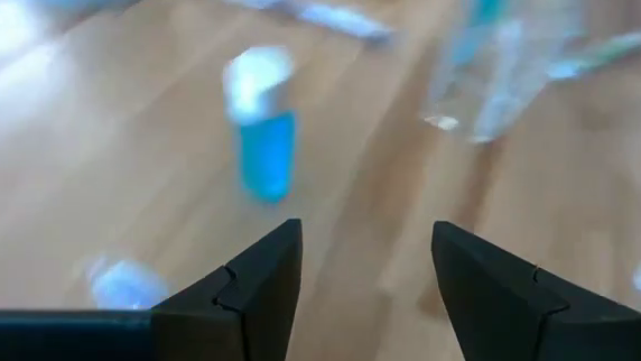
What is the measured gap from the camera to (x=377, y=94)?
26.6 cm

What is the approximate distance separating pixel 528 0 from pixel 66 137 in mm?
423

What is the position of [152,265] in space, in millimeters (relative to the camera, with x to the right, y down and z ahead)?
(-84, 43, 185)

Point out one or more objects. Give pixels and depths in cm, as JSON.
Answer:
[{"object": "small blue bottle", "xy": [265, 140], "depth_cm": 17.3}]

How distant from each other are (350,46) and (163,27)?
0.463ft

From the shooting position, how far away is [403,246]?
0.688 feet

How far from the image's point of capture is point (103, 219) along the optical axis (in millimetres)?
194

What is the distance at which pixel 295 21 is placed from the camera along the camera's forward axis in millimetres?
293

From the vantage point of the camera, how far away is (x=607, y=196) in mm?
249

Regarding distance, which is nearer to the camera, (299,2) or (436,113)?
(436,113)

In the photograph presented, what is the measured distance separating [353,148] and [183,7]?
0.579ft

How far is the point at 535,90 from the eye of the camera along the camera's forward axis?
29.4 centimetres

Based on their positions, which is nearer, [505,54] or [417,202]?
[417,202]

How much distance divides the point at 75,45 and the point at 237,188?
0.157 metres

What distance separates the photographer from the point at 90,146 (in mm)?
213

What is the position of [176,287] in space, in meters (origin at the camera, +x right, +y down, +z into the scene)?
(-0.071, 0.053, 0.182)

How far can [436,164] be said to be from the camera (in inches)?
9.55
